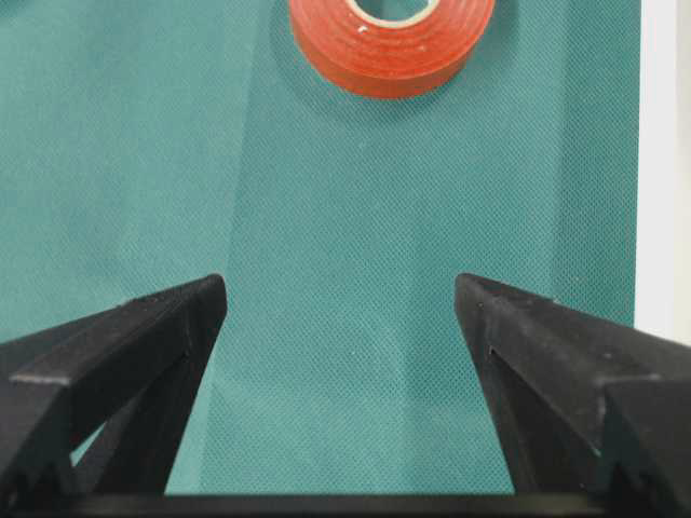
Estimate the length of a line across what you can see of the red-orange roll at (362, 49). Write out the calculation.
Physical span ≈ 6.1 cm
Edges: (300, 49), (471, 49)
Span in the image = 471 − 300 = 171 px
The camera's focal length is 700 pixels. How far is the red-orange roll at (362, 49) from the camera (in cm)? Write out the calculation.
Depth = focal length × physical span / span in the image = 700 × 6.1 / 171 = 25.0 cm
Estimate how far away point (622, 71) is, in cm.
26.3
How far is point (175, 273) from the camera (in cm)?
24.8
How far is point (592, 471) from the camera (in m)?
0.12
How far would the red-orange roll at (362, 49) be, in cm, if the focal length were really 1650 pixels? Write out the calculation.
Depth = focal length × physical span / span in the image = 1650 × 6.1 / 171 = 58.9 cm
